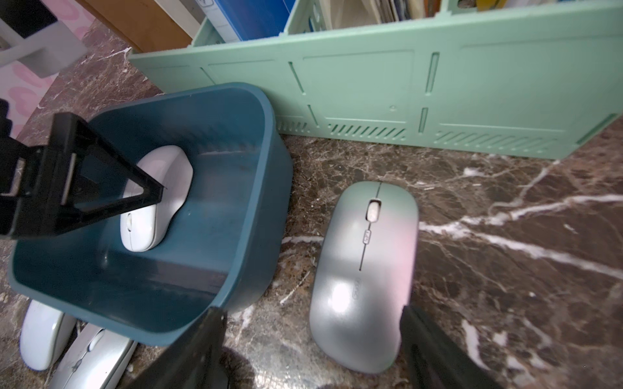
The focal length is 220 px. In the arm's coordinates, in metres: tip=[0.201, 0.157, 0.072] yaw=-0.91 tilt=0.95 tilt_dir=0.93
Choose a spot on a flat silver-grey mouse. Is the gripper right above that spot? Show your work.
Flat silver-grey mouse: pixel (364, 262)
Spot straight below the gripper: (333, 316)
Gap right in the image ≈ 0.021 m
Gap up in the image ≈ 0.027 m
Image right, in the arm's axes = (cos(yaw), sin(yaw)) = (cos(-0.91), sin(-0.91)) = (0.614, -0.790)
Image up, in the arm's axes = (-sin(yaw), cos(yaw)) = (0.790, 0.614)
Move = gap right × image right + gap up × image up = 0.021 × (0.614, -0.790) + 0.027 × (0.790, 0.614) = (0.034, 0.000) m
Target = tip + move = (0.201, 0.157) + (0.034, 0.000) = (0.235, 0.157) m
Length of the move = √(0.034² + 0.000²) = 0.034 m
Lined up (within 0.02 m)? 0.034 ≥ 0.02, so no
